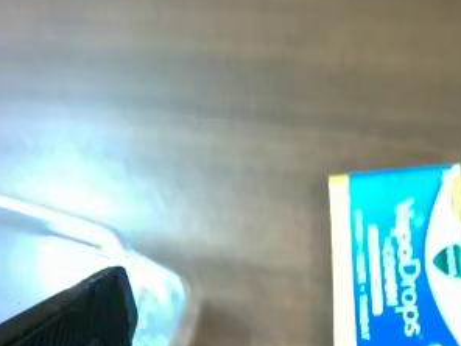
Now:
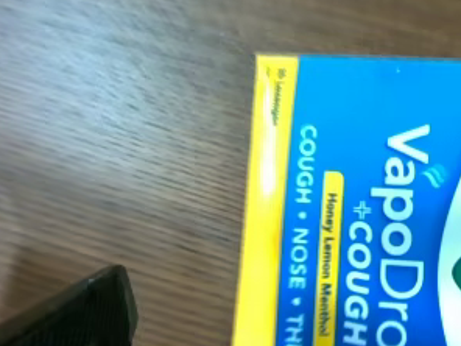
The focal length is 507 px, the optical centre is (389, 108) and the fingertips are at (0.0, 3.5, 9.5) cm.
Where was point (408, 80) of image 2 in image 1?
[399, 179]
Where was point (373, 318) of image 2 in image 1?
[399, 291]
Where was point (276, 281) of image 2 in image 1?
[351, 282]
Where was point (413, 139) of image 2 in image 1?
[407, 206]
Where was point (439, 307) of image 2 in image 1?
[428, 280]
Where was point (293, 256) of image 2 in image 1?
[358, 269]
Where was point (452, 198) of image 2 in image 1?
[427, 229]
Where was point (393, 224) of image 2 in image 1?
[402, 246]
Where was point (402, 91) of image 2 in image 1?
[398, 184]
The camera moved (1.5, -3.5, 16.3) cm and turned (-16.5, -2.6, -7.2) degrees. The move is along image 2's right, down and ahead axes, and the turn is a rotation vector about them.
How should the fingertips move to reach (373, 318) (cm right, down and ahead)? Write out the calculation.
Match in image 1: (399, 291)
Lens distortion: small
Corrected for the turn = (399, 291) rotated by (16.5, 2.6, 7.2) degrees = (408, 139)
Parallax in y = 139 - 318 = -179 px
Pixels from centre = 139 - 108 = 31 px
Depth = (focal length · move down - pixels from centre · move ahead) / parallax = (507 · (-3.5) - 31 · 16.3) / (-179) = (-1774.5 - 505.3) / (-179) = -2279.8 / (-179) = 12.7 cm
Right of the camera = (x - centre x) · depth / focal length = (373 - 389) · 12.7 / 507 = -0.4 cm
Down from the camera = (y - centre y) · depth / focal length = (318 - 108) · 12.7 / 507 = 5.3 cm
From the fingertips = (right, down, depth) - fingertips = (-0.4, 5.3, 12.7) - (0.0, 3.5, 9.5) = (-0.4, 1.8, 3.2) cm
Between the fingers? no
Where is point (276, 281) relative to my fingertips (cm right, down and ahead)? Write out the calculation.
Match in image 1: (351, 282)
Lens distortion: small
Corrected for the turn = (351, 282) rotated by (16.5, 2.6, 7.2) degrees = (364, 125)
Parallax in y = 125 - 281 = -156 px
Pixels from centre = 125 - 108 = 17 px
Depth = (focal length · move down - pixels from centre · move ahead) / parallax = (507 · (-3.5) - 17 · 16.3) / (-156) = (-1774.5 - 277.1) / (-156) = -2051.6 / (-156) = 13.2 cm
Right of the camera = (x - centre x) · depth / focal length = (276 - 389) · 13.2 / 507 = -2.9 cm
Down from the camera = (y - centre y) · depth / focal length = (281 - 108) · 13.2 / 507 = 4.5 cm
From the fingertips = (right, down, depth) - fingertips = (-2.9, 4.5, 13.2) - (0.0, 3.5, 9.5) = (-2.9, 1.0, 3.7) cm
Between the fingers? no
